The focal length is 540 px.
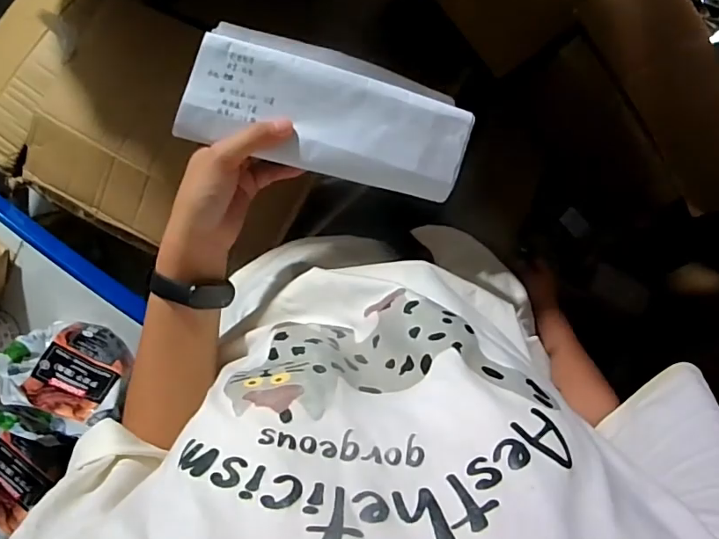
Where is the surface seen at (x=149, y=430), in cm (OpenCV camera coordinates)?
(-16.3, 12.7, 38.8)

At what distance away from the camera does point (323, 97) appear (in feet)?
1.242

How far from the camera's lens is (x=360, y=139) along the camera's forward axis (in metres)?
0.388

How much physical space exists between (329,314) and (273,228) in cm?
36.2

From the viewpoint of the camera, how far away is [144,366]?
38.8cm

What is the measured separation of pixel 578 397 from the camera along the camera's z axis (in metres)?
0.461

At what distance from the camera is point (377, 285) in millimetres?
380

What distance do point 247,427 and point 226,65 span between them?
0.846ft

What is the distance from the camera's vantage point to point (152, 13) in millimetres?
739

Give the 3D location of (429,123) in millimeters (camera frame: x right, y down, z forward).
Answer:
(52, -107, 386)

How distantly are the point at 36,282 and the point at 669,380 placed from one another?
76.6cm

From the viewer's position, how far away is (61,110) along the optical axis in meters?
0.709

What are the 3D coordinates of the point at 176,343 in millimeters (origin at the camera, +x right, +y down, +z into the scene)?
(-136, 56, 385)

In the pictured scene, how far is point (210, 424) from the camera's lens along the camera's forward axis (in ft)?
0.868

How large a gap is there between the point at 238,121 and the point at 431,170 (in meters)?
0.147

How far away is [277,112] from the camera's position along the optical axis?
380 mm
